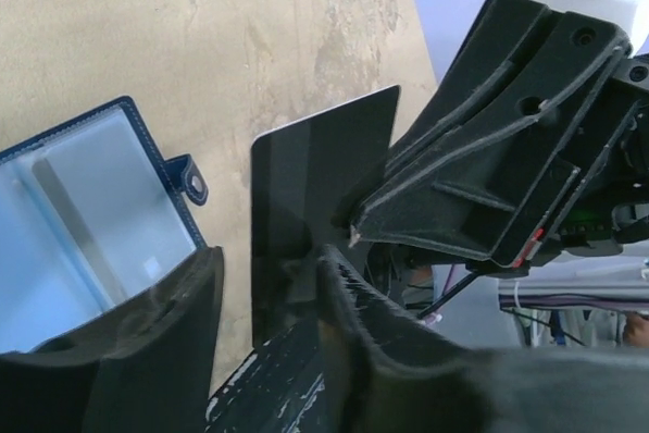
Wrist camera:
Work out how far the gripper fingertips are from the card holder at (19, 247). Distance is 0.112 metres.
